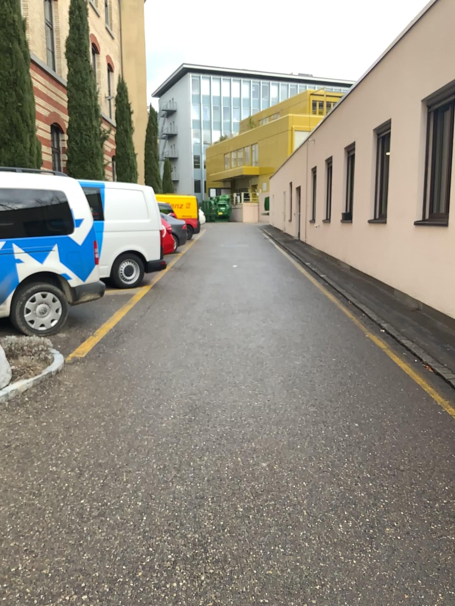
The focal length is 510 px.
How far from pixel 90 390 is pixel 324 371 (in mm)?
2056

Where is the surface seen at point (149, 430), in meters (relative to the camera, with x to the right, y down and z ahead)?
(-0.53, 0.92, 3.44)

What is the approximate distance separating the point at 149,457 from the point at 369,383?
7.01ft

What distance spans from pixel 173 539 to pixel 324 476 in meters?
1.00

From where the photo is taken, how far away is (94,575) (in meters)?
2.12

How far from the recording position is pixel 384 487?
2812mm

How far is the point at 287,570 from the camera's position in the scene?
2182mm

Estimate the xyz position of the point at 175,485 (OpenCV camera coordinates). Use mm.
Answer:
(-282, 1042, 2789)

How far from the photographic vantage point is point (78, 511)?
2535 mm

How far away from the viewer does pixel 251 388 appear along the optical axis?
422 cm

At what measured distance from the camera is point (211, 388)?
423 cm

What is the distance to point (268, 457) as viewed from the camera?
10.2 ft

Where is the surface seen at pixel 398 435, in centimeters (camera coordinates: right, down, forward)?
(117, 95, 346)

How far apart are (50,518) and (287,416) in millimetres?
1794

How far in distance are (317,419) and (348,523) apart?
1188 millimetres

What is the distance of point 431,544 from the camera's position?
2.36 metres

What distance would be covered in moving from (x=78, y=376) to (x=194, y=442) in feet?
5.36

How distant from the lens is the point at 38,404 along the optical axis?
383cm
